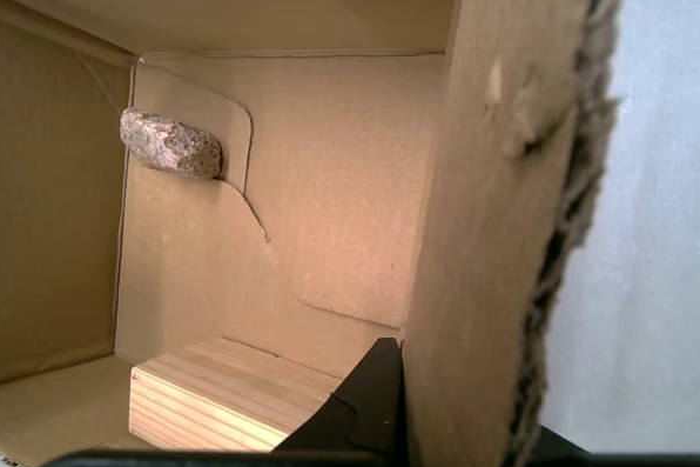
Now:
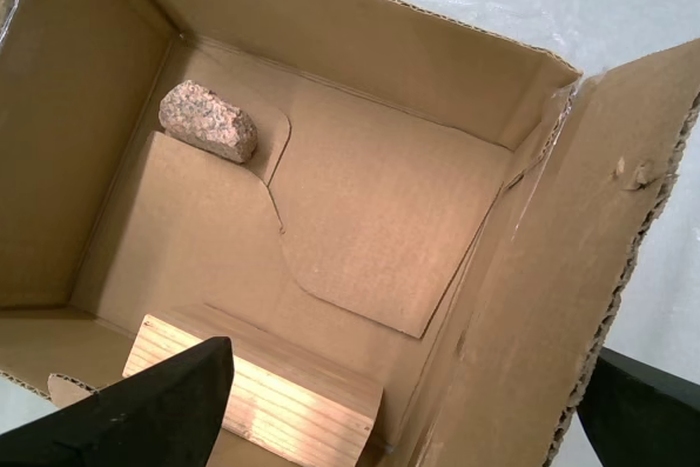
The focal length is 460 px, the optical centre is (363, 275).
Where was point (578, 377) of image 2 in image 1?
on the gripper
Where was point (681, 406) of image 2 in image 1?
on the gripper
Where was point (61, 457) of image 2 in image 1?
on the gripper
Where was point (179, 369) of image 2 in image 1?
on the gripper
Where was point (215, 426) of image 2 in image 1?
on the gripper
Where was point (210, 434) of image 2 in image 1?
on the gripper
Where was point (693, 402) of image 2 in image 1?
on the gripper
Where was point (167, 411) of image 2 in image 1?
on the gripper
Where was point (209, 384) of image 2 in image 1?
on the gripper
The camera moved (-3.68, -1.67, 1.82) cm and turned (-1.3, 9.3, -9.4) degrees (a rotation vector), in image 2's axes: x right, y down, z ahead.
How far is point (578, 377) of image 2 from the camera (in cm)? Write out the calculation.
Match in image 1: it moves with the camera, so can't triangulate
Estimated depth ≈ 10.2 cm
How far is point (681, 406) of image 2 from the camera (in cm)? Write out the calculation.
Match in image 1: it moves with the camera, so can't triangulate
Estimated depth ≈ 7.4 cm
